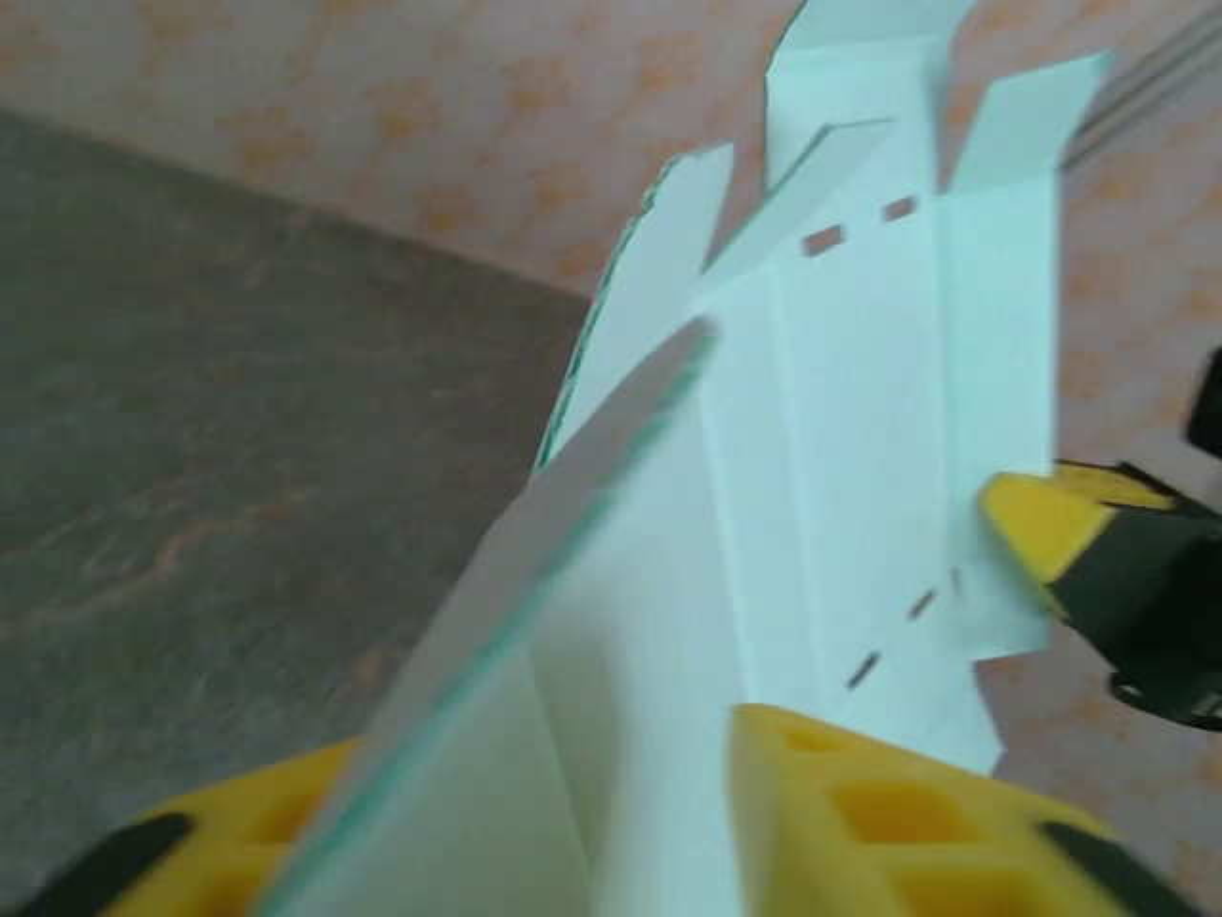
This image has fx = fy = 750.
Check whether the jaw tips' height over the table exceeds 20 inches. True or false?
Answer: false
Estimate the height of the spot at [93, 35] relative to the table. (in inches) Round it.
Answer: 2 inches
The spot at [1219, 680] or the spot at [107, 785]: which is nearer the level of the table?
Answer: the spot at [107, 785]
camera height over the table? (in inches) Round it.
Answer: 15 inches
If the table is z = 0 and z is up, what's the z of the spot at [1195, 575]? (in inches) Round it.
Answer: 13 inches
